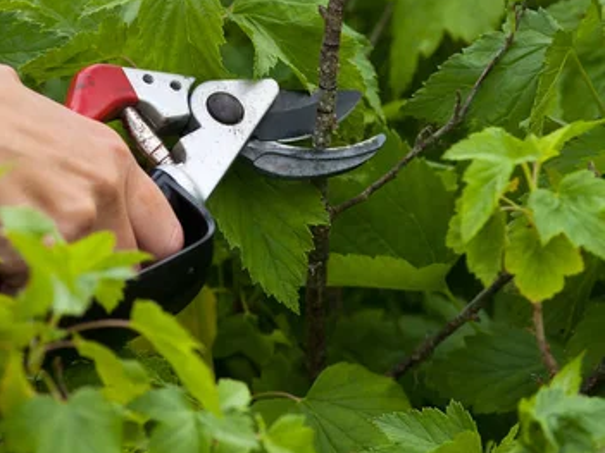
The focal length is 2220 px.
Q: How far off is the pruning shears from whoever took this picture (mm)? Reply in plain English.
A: The camera is 1021 millimetres from the pruning shears.
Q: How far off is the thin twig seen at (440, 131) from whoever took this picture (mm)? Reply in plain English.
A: The camera is 1078 millimetres from the thin twig seen at (440, 131).
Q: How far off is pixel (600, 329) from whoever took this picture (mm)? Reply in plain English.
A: The camera is 1080 millimetres from pixel (600, 329).
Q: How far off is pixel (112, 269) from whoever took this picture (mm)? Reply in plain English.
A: The camera is 819 millimetres from pixel (112, 269).
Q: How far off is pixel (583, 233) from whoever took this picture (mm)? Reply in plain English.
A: The camera is 894 millimetres from pixel (583, 233).
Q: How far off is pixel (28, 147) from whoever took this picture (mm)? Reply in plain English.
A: The camera is 908 millimetres from pixel (28, 147).
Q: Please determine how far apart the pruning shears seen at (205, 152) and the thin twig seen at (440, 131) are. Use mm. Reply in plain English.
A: Estimated: 126 millimetres.
